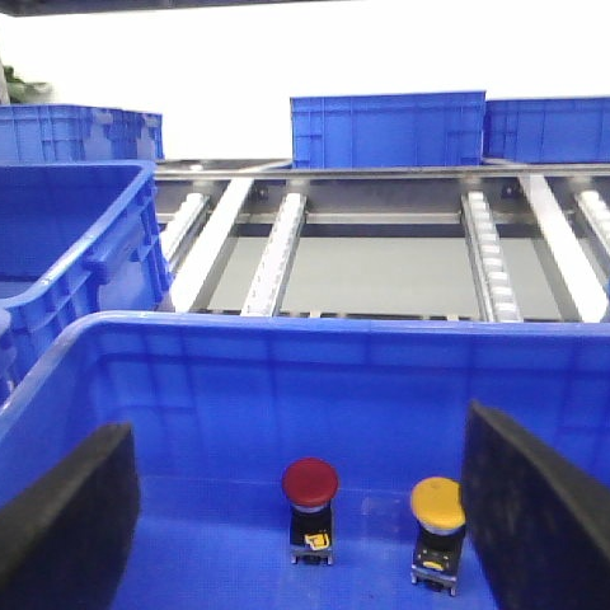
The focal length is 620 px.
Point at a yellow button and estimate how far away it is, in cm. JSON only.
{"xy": [435, 496], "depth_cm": 40.7}
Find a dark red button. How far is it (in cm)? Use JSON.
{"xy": [310, 479], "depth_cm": 42.8}
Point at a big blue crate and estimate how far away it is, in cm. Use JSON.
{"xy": [423, 127], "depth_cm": 141.1}
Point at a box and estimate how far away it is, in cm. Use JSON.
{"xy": [564, 130], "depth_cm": 171.2}
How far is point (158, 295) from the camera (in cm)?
75.7
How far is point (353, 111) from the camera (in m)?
1.42
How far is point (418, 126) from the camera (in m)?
1.41
